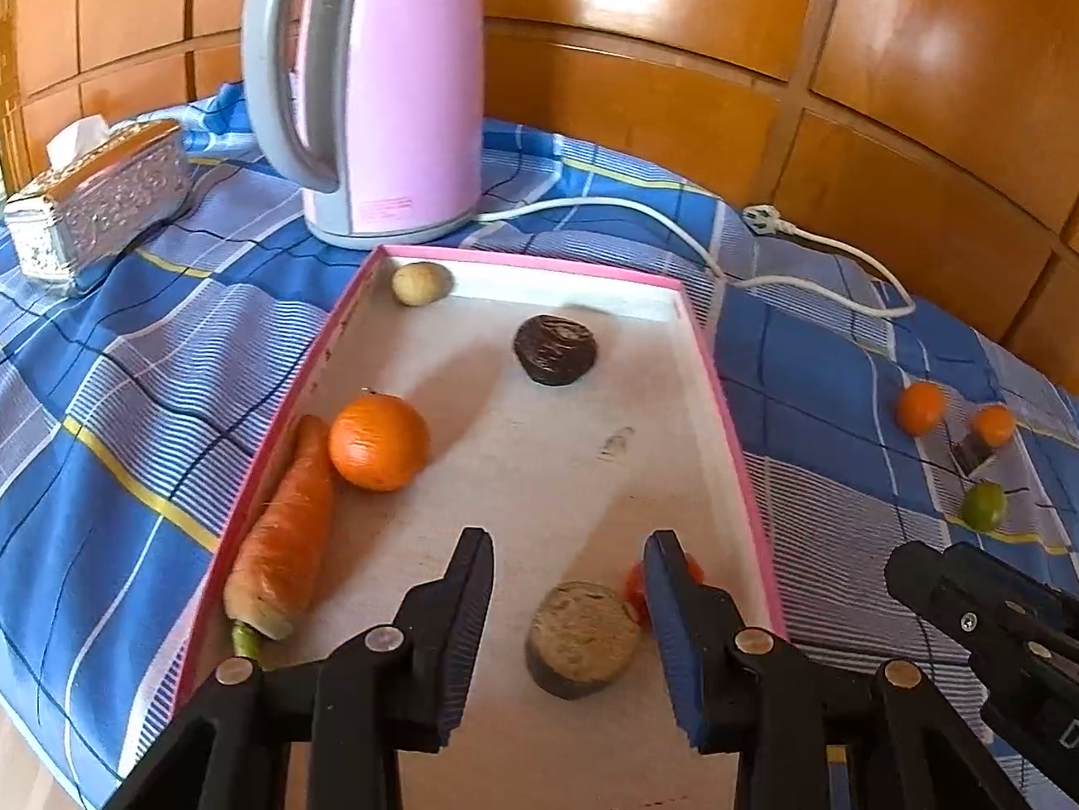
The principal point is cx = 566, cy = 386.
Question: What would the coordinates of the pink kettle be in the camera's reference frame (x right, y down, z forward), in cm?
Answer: -11.6, -20.2, 24.2

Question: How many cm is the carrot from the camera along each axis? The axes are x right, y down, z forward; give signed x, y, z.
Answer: -9.2, 4.2, 14.7

